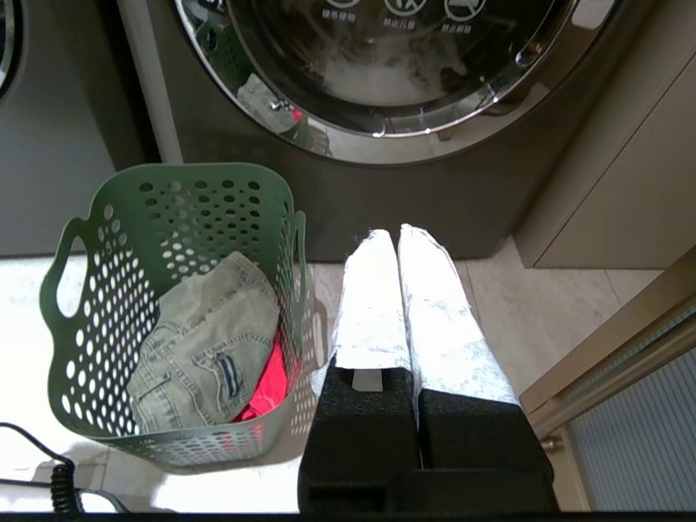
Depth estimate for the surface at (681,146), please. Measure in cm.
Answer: 80.1 cm.
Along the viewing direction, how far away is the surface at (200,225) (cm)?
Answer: 81.4 cm.
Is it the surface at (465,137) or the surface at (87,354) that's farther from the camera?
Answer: The surface at (465,137).
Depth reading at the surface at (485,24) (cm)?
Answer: 62.4 cm.
